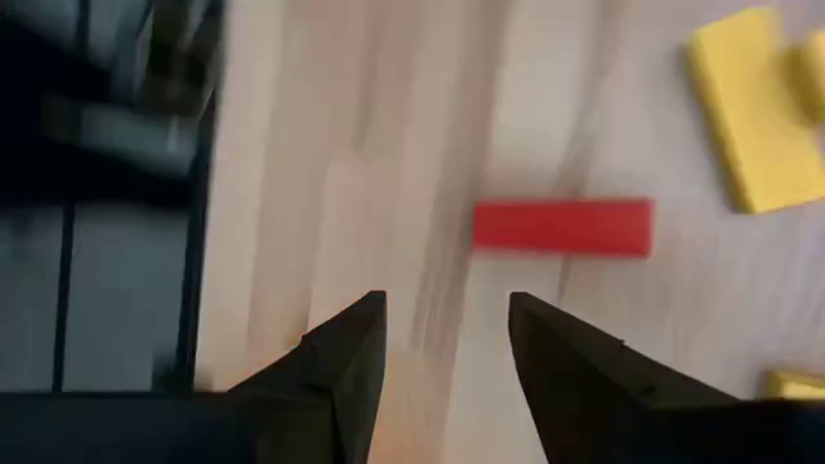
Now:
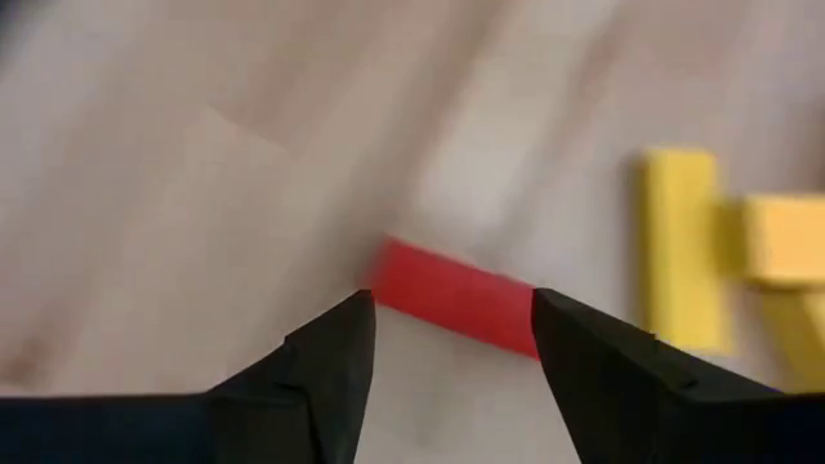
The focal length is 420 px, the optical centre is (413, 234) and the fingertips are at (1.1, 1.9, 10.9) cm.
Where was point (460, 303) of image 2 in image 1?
[553, 230]
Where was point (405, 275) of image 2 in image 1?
[500, 222]
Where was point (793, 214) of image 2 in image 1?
out of view
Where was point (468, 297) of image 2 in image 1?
[560, 225]
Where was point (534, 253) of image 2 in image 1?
[612, 166]
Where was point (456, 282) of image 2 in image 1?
[545, 218]
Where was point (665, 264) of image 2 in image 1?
[735, 136]
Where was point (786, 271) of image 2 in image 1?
out of view
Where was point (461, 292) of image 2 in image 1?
[552, 223]
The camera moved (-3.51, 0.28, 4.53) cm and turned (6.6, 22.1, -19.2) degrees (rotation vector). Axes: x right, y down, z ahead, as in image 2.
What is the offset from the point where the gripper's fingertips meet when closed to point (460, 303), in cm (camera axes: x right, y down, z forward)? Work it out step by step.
Match in image 1: (553, 230)
Lens distortion: small
Corrected for the turn = (553, 230) rotated by (-6.6, -22.1, 19.2) degrees = (375, 295)
Shift in x = 375 - 460 = -85 px
Pixels from centre = 375 - 413 = -38 px
Depth = (focal length × move right - pixels from centre × move ahead) / shift = (420 × (-3.51) - (-38) × 4.53) / (-85) = (-1474.2 - (-172.14)) / (-85) = -1302.06 / (-85) = 15.3 cm
Right of the camera = (x - centre x) × depth / focal length = (460 - 413) × 15.3 / 420 = 1.7 cm
Down from the camera = (y - centre y) × depth / focal length = (303 - 234) × 15.3 / 420 = 2.5 cm
From the fingertips = (right, down, depth) - fingertips = (1.7, 2.5, 15.3) - (1.1, 1.9, 10.9) = (0.6, 0.6, 4.4) cm
If I closed now, would that point be between the fingertips? no
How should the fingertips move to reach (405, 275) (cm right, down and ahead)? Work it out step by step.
Match in image 1: (500, 222)
Lens distortion: small
Corrected for the turn = (500, 222) rotated by (-6.6, -22.1, 19.2) degrees = (330, 272)
Shift in x = 330 - 405 = -75 px
Pixels from centre = 330 - 413 = -83 px
Depth = (focal length × move right - pixels from centre × move ahead) / shift = (420 × (-3.51) - (-83) × 4.53) / (-75) = (-1474.2 - (-375.99)) / (-75) = -1098.21 / (-75) = 14.6 cm
Right of the camera = (x - centre x) × depth / focal length = (405 - 413) × 14.6 / 420 = -0.3 cm
Down from the camera = (y - centre y) × depth / focal length = (275 - 234) × 14.6 / 420 = 1.4 cm
From the fingertips = (right, down, depth) - fingertips = (-0.3, 1.4, 14.6) - (1.1, 1.9, 10.9) = (-1.4, -0.5, 3.7) cm
If I closed now, would that point be between the fingertips? no
